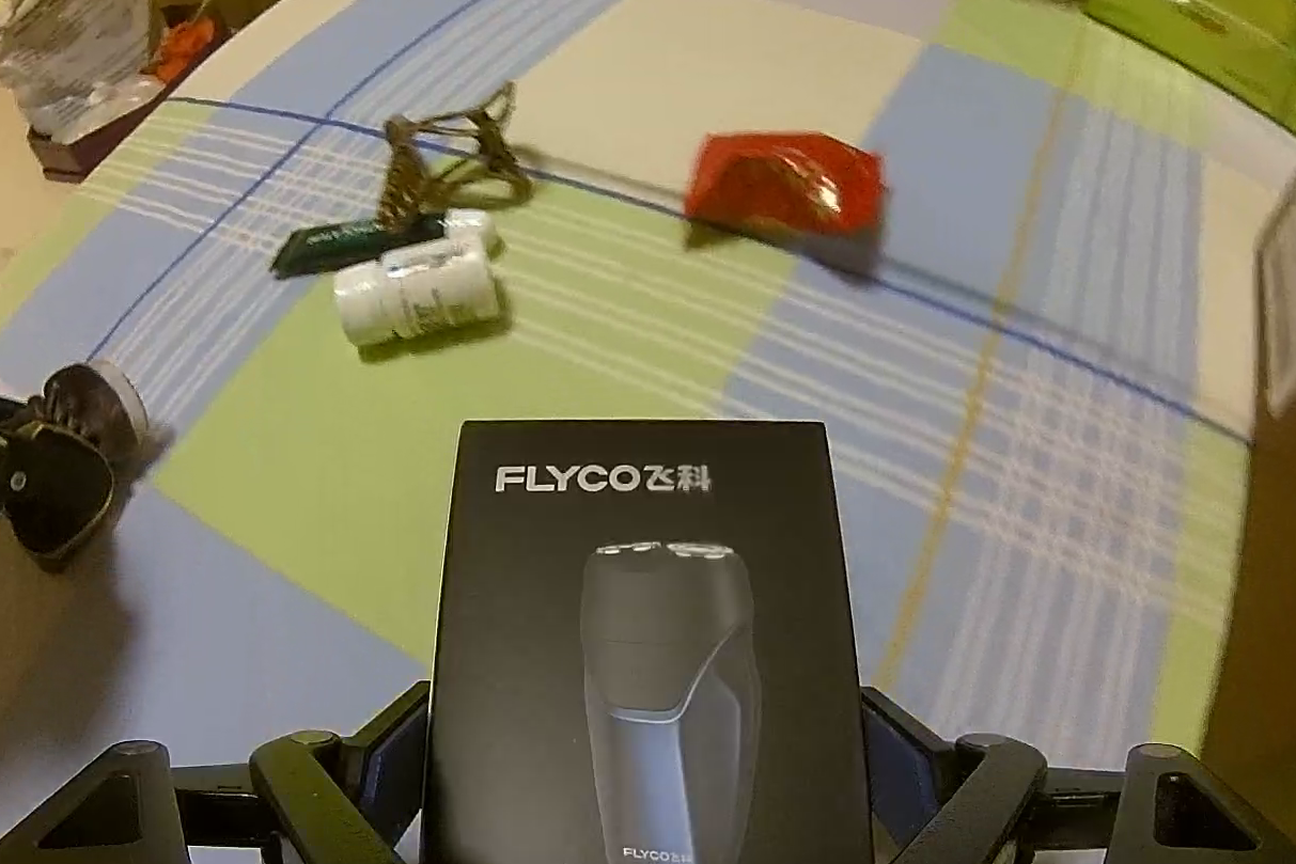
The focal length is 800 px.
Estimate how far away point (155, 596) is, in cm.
19.7
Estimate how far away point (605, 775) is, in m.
0.116
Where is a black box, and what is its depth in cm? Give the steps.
Pixel: (645, 716)
Endpoints: (434, 674), (856, 674)
Span in pixels = 856 - 434 = 422 px
True span ~ 6.8 cm
Depth = focal length * true span / span in pixels = 800 * 6.8 / 422 = 12.9 cm
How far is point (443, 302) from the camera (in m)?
0.224
